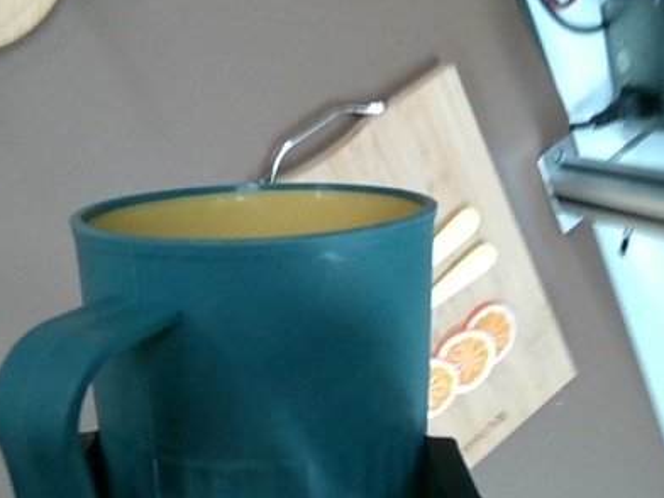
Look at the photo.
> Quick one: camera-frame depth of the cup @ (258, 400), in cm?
11.0
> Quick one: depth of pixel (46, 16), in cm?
37.4
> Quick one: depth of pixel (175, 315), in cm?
10.5
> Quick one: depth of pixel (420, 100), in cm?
48.5
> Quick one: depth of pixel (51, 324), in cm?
9.9
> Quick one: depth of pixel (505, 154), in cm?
55.0
